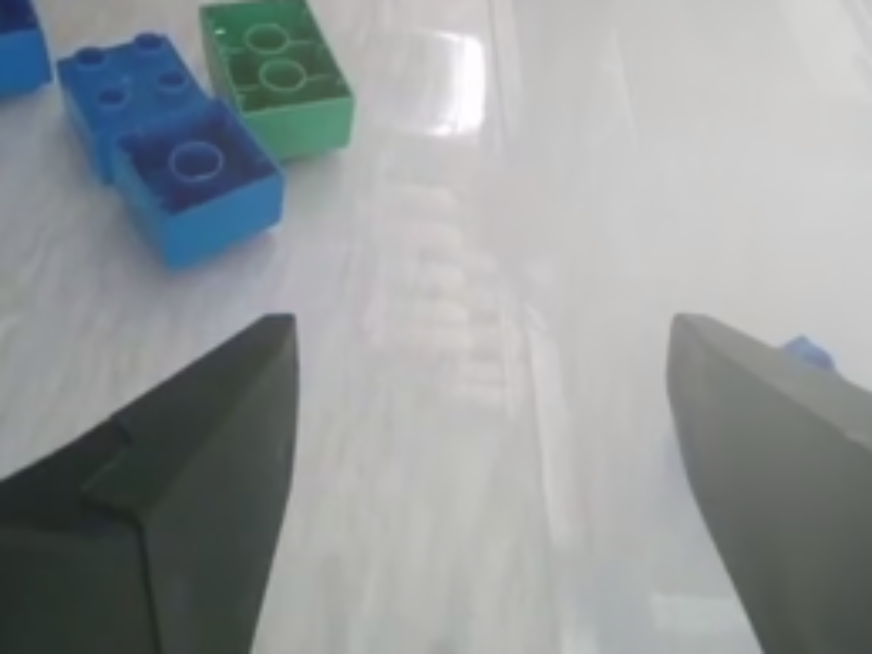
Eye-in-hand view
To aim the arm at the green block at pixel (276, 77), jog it 4.4 cm left and 1.2 cm up.
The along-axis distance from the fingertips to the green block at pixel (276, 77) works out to 13.1 cm.
